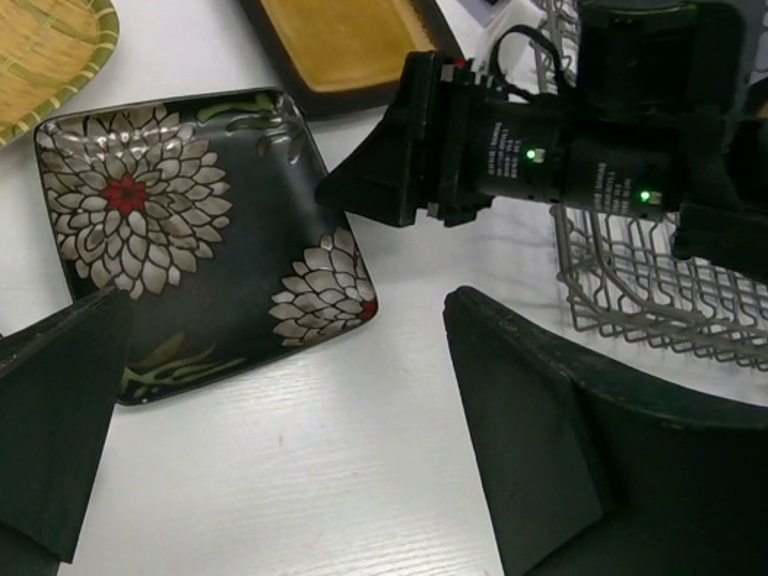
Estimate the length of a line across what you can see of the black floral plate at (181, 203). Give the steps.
True size: about 19.2 cm
Edges: (154, 102), (250, 367)
Size in pixels = sqrt((250 - 154)^2 + (367 - 102)^2) = 282 px
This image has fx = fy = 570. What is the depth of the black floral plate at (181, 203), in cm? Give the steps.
Depth = focal length * true size / size in pixels = 570 * 19.2 / 282 = 38.8 cm
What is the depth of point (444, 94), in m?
0.33
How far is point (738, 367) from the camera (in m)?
0.54
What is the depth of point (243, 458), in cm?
35.2
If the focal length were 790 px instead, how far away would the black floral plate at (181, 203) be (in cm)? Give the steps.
Depth = focal length * true size / size in pixels = 790 * 19.2 / 282 = 53.8 cm
